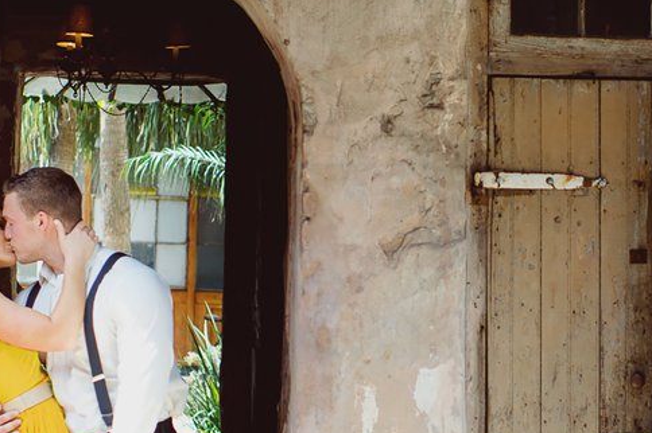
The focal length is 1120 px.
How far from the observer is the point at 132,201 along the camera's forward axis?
14.7m

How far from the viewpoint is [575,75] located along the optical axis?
143 inches

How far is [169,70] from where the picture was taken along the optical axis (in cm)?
726

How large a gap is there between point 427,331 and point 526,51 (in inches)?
38.0

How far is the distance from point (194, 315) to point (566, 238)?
10965 mm

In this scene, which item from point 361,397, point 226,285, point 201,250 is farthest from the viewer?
point 201,250

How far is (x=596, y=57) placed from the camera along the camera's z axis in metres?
3.64

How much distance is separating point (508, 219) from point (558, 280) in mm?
258

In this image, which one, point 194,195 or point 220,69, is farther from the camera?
point 194,195

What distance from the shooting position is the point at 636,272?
364cm

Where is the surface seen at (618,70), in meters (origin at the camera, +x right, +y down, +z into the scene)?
(0.96, -0.48, 3.63)

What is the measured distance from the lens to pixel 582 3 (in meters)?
3.66

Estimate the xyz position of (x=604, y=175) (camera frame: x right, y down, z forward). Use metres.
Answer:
(0.91, -0.13, 3.63)

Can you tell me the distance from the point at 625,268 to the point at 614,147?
0.40 m

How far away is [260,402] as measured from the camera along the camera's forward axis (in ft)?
20.4

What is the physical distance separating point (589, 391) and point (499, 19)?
4.11 ft

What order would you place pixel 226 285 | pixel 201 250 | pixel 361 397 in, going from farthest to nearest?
pixel 201 250 > pixel 226 285 > pixel 361 397

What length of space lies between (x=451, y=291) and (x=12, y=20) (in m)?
4.29

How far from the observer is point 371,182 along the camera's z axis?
3492mm

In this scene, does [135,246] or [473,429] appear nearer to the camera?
[473,429]

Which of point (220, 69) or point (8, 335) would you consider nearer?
point (8, 335)

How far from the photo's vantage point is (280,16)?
3505 mm

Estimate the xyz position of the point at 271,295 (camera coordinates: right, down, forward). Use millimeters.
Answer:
(-284, 417, 5885)
